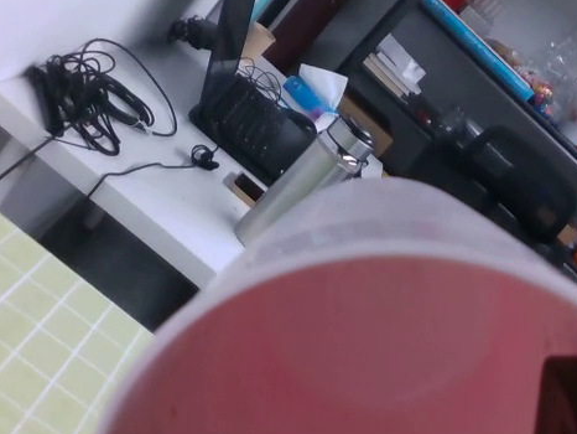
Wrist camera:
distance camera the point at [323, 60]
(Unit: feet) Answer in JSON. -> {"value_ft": 8.1}
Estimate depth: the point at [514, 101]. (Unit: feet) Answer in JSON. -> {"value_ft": 8.1}
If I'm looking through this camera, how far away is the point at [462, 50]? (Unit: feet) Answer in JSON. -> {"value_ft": 8.2}
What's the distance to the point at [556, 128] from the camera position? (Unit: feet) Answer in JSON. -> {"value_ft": 8.1}
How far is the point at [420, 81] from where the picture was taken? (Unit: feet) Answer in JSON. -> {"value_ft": 8.4}
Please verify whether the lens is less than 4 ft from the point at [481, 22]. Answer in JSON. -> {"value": false}
